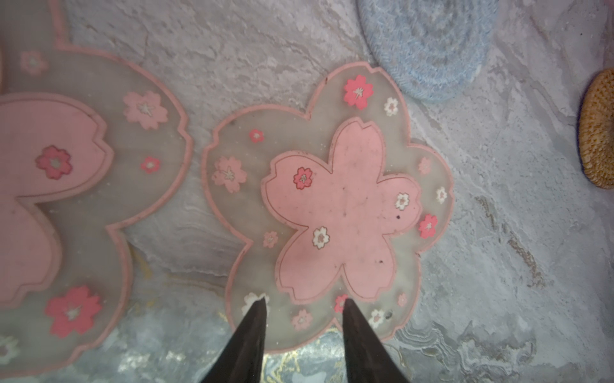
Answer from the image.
<question>Can you tell me which is farther away, pixel (305, 282) or pixel (143, 108)? Format: JSON</question>
<answer>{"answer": "pixel (305, 282)"}</answer>
<question>Please tell me the depth of pixel (241, 344) as seen from the camera. (Unit: centimeters) Format: JSON</question>
<answer>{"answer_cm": 6.8}</answer>
<question>Which is further off, pixel (261, 89) or pixel (538, 334)? Format: JSON</question>
<answer>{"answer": "pixel (538, 334)"}</answer>
<question>Work out how far pixel (298, 23) is from the camera's viewpoint. (Unit: centimeters) Format: JSON</question>
<answer>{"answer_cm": 10.9}</answer>
<question>I want to know how far pixel (335, 65) is from the camera. (Unit: centimeters) Format: JSON</question>
<answer>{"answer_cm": 11.7}</answer>
